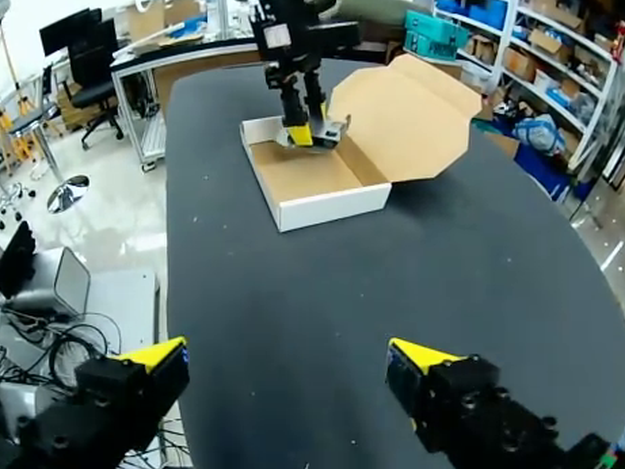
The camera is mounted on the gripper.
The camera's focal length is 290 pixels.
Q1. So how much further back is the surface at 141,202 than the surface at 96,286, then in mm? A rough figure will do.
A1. About 501 mm.

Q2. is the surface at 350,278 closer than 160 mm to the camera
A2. No.

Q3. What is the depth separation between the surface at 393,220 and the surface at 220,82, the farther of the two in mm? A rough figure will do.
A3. About 285 mm.

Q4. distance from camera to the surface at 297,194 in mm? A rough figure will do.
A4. About 369 mm.

